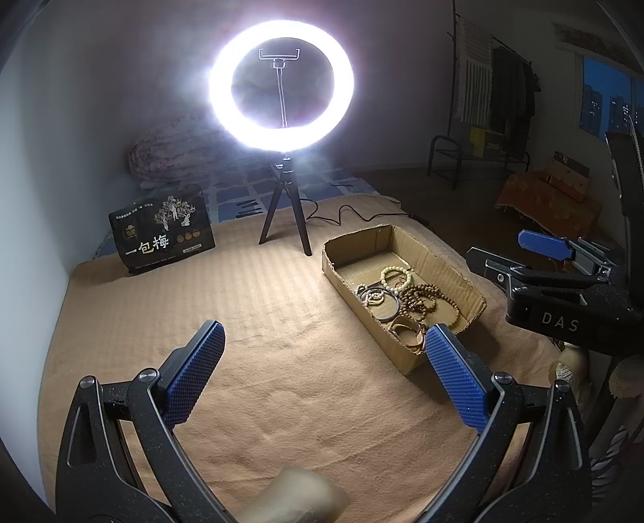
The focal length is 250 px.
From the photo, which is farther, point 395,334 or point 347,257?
point 347,257

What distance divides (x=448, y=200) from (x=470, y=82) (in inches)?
40.68

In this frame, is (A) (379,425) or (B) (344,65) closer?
(A) (379,425)

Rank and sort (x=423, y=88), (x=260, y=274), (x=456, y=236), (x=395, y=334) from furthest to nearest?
(x=423, y=88)
(x=456, y=236)
(x=260, y=274)
(x=395, y=334)

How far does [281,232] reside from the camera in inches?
23.25

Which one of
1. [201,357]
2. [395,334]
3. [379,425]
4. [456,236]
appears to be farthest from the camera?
[456,236]

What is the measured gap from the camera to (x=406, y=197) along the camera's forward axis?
153.6 cm

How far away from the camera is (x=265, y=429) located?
0.24 meters

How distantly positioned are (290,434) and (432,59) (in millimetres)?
2343

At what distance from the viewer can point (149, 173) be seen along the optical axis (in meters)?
0.91

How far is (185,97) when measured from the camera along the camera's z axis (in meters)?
0.86

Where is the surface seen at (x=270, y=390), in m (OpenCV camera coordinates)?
(-0.068, 0.177, 0.282)

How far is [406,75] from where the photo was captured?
1.49 metres

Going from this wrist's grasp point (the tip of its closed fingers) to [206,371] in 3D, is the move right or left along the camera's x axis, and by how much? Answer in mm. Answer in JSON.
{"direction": "left", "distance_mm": 50}

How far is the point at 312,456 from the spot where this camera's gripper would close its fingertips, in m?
0.21

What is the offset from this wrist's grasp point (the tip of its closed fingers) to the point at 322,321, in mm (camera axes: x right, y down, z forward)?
(-1, 70, 247)

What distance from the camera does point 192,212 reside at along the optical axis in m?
0.49

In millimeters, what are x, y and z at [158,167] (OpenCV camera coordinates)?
(-765, -401, 919)

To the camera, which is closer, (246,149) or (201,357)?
(201,357)

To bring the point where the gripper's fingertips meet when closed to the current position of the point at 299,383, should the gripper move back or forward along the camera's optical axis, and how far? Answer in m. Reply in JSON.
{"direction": "forward", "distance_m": 0.161}

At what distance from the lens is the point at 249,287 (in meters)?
0.44

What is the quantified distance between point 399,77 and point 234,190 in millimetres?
1578

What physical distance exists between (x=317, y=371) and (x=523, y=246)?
28.7 cm

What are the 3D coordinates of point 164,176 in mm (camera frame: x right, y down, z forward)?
(-746, -368, 954)

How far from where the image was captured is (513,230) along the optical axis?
1225 millimetres

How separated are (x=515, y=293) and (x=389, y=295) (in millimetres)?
328

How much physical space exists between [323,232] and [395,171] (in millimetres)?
1625
